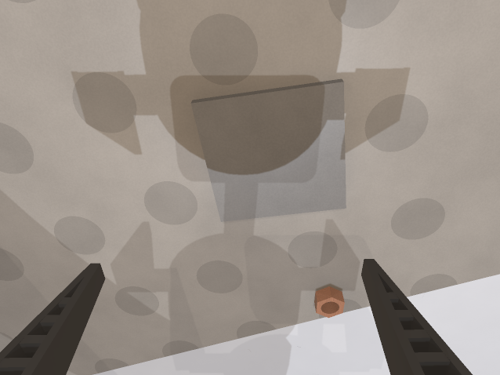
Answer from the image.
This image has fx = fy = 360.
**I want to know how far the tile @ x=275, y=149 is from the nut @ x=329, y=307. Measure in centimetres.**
Somewhere around 11.3 cm.

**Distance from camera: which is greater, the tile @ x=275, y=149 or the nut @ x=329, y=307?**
The nut, it's more distant.

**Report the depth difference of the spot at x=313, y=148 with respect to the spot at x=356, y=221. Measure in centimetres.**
Around -2.7 cm, I think.

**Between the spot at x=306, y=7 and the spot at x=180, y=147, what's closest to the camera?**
The spot at x=306, y=7 is closer to the camera.

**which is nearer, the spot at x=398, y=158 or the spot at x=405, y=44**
The spot at x=405, y=44, it seems.

